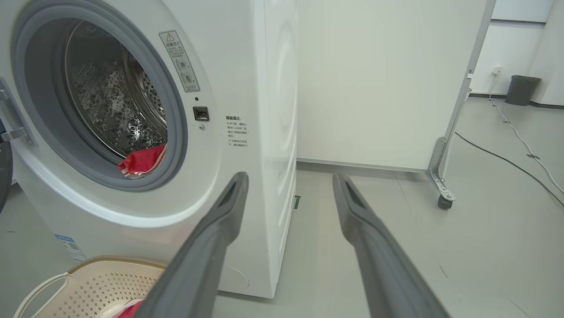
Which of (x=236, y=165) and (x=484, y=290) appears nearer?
(x=236, y=165)

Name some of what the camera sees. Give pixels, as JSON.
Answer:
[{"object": "dark bin", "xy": [522, 90]}, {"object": "cable", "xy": [506, 158]}]

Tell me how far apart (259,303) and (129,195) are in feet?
1.263

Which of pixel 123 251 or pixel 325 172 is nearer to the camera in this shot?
pixel 123 251

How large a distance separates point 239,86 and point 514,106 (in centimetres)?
305.9

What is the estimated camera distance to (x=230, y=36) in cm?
24.5

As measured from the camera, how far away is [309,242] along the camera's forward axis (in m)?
0.684

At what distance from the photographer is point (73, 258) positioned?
0.557 meters

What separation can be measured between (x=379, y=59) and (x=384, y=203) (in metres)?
0.542

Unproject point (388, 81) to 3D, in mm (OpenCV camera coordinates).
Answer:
(393, -281, 781)

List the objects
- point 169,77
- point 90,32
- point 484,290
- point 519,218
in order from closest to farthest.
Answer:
point 169,77 < point 90,32 < point 484,290 < point 519,218

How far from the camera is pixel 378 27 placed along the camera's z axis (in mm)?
703

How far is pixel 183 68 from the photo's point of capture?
288 millimetres

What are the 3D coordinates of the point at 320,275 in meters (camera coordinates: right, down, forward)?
(0.106, 0.320, 0.582)

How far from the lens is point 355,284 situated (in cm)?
56.0

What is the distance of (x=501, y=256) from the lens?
623mm

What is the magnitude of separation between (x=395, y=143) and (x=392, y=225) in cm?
34.5

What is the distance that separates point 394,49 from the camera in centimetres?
72.6
